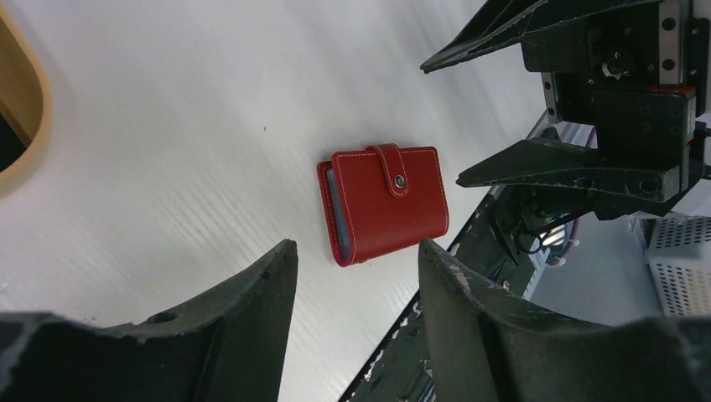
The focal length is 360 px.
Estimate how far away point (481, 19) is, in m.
0.224
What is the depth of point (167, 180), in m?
0.190
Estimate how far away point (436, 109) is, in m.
0.336
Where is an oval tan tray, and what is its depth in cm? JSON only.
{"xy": [25, 95], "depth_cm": 13.6}
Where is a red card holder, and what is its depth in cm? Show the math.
Pixel: (386, 177)
Edges: (373, 146), (394, 250)
Size in the image = sqrt((394 - 373)**2 + (250 - 146)**2) = 106 px
Real size ~ 7.7 cm
Depth = focal length * real size / size in the image = 360 * 7.7 / 106 = 26.2 cm
